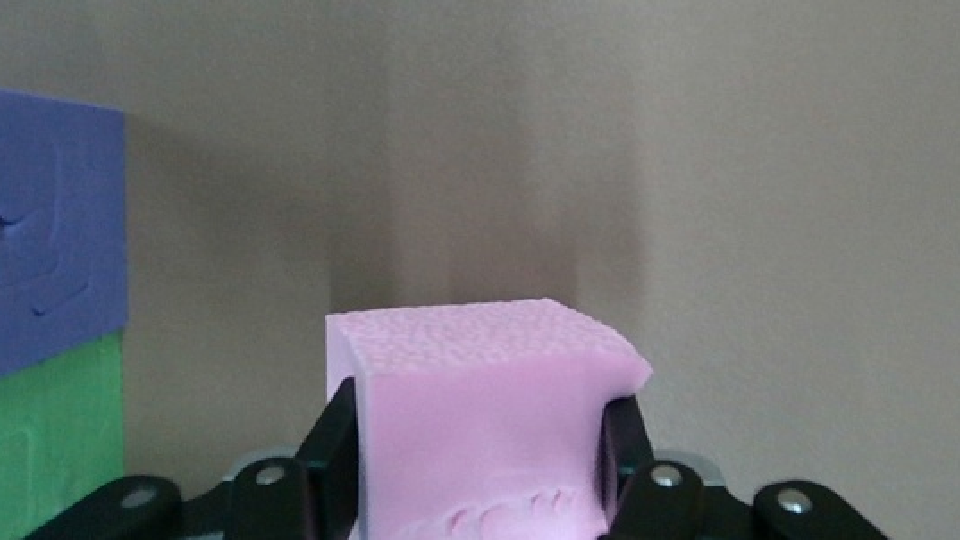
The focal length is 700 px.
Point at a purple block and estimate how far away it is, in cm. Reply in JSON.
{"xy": [36, 161], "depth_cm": 15.5}
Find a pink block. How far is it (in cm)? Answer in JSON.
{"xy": [481, 396], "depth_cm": 13.3}
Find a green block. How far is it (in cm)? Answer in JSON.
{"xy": [36, 435], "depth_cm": 15.7}
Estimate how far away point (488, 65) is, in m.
0.196
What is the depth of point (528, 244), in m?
0.196
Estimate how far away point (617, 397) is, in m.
0.146
